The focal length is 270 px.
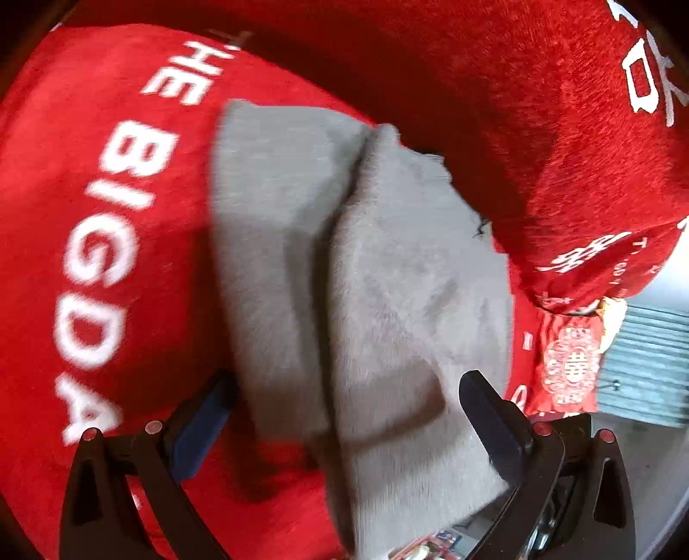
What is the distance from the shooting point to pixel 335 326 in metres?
0.12

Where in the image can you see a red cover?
(86, 216)

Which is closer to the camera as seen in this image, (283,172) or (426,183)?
(283,172)

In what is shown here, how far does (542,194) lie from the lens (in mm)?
201

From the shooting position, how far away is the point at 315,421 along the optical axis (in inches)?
4.29

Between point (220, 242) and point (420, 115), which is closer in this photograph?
point (220, 242)

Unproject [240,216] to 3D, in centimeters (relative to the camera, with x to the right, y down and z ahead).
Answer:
(-4.4, -3.2, 10.1)

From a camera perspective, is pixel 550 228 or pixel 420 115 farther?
pixel 550 228

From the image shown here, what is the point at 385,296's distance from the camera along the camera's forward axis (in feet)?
0.48

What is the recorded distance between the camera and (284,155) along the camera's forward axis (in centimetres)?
11.5

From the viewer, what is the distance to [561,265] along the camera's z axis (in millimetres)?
371

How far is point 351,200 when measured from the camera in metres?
0.14

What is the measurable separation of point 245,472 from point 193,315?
3.29 inches

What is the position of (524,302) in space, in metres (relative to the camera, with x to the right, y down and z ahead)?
(0.491, 0.024, 0.619)

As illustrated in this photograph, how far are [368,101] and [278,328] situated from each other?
17.5cm

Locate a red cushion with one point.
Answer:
[603,172]

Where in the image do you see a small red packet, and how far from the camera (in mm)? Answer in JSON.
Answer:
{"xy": [569, 366], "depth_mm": 662}

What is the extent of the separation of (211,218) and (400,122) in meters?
0.17

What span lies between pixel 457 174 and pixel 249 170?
0.21 m

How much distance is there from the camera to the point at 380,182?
15.2cm

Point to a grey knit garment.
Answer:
(388, 280)
